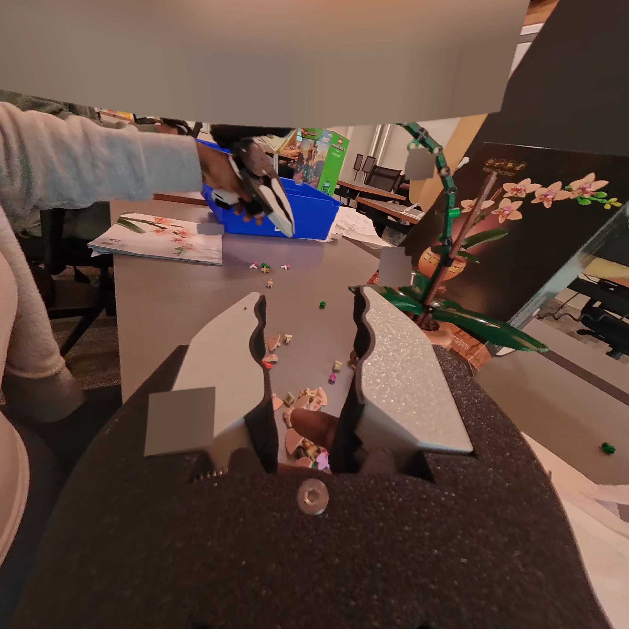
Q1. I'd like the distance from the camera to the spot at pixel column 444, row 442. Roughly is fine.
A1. 6 cm.

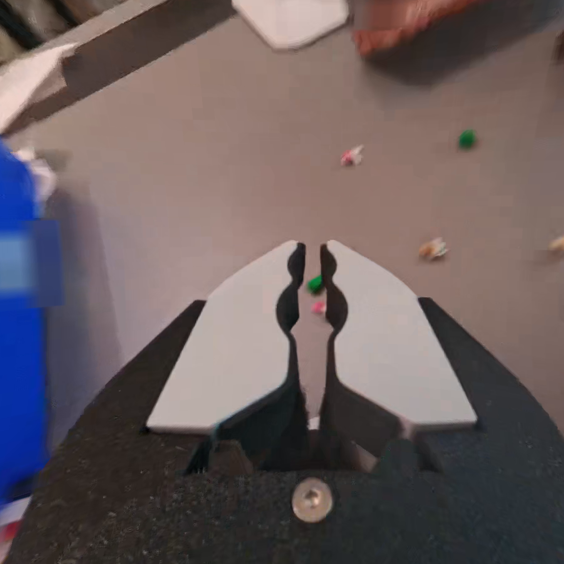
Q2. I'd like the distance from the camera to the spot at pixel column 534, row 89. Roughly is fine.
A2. 21 cm.

